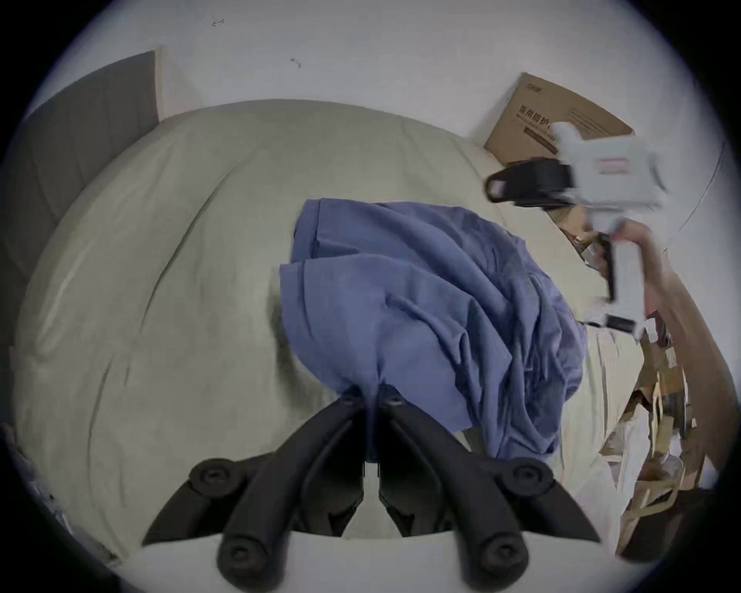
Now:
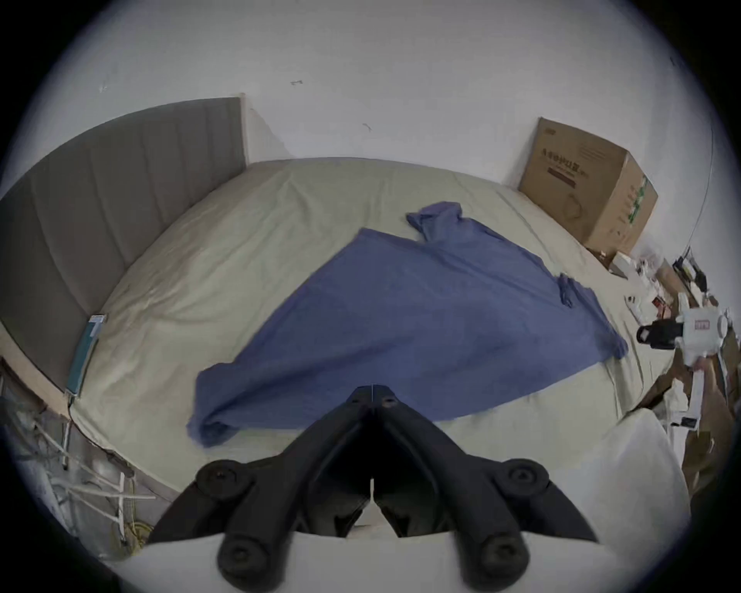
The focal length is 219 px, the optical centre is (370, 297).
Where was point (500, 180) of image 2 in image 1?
[464, 133]
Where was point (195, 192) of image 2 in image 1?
[88, 172]
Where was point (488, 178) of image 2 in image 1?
[449, 130]
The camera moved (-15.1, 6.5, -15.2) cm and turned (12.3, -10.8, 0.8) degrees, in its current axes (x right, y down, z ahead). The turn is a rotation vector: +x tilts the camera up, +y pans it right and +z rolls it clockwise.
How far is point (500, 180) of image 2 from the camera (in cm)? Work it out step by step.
Same point in image 1: (464, 133)
Lens distortion: too large to triangulate
Depth by eye: about 99.0 cm
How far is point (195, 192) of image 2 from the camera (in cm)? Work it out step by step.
Same point in image 1: (88, 172)
Lens distortion: too large to triangulate
Depth by eye: about 50.6 cm
